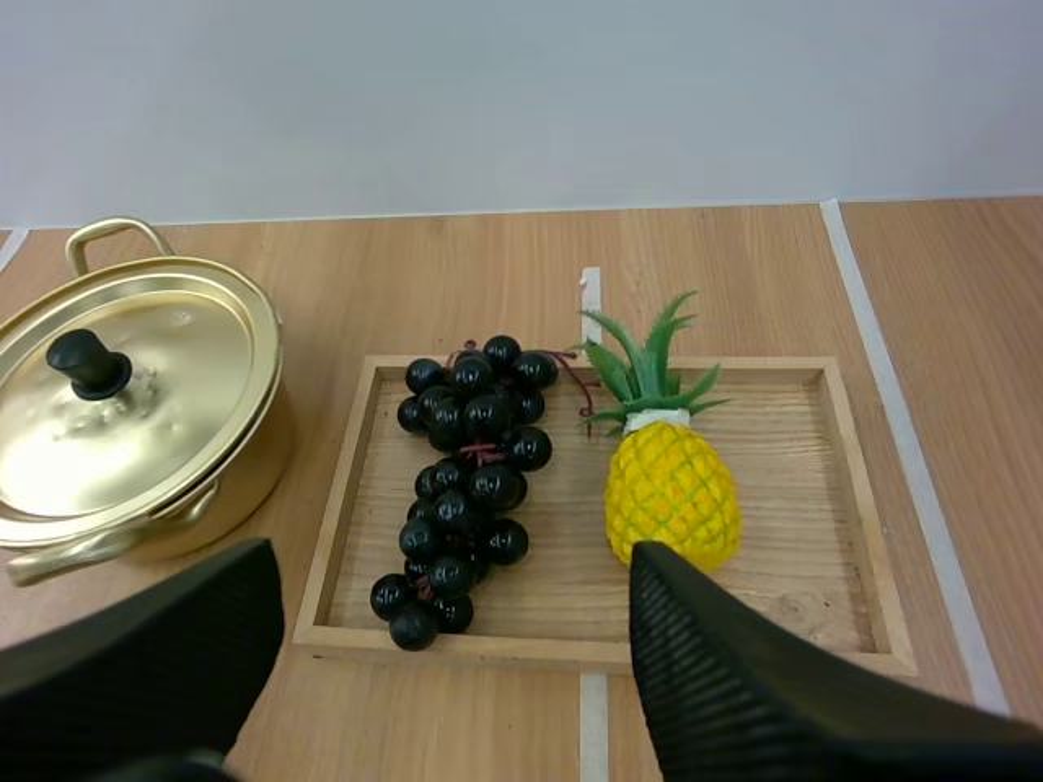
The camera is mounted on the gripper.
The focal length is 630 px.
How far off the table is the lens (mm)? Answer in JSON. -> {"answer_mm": 304}
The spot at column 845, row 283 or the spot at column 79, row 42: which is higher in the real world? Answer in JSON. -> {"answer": "spot at column 79, row 42"}
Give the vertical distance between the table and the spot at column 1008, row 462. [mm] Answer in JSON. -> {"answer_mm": 0}
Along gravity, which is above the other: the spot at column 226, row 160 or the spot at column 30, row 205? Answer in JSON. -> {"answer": "spot at column 226, row 160"}
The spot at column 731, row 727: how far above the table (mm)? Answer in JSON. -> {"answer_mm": 222}
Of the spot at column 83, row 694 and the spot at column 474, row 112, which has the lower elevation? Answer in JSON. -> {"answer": "spot at column 474, row 112"}
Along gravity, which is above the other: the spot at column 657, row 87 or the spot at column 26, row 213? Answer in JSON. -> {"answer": "spot at column 657, row 87"}
